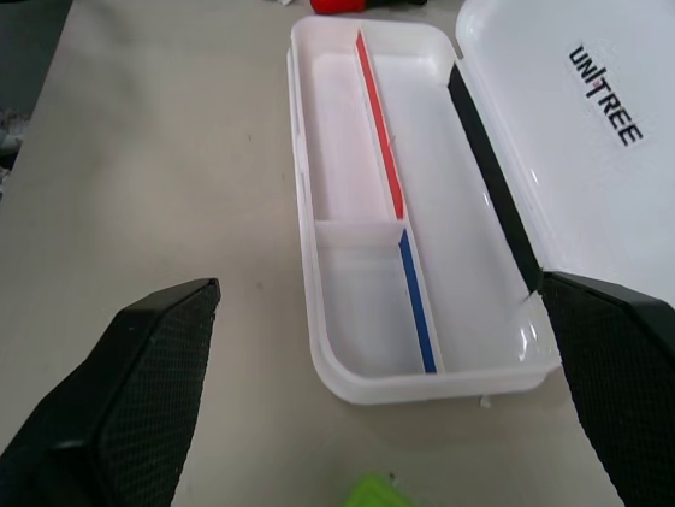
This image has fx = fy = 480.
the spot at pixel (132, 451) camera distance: 0.063 m
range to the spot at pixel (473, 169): 0.214 m
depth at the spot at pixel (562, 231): 0.173 m
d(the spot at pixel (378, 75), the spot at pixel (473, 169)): 0.075 m
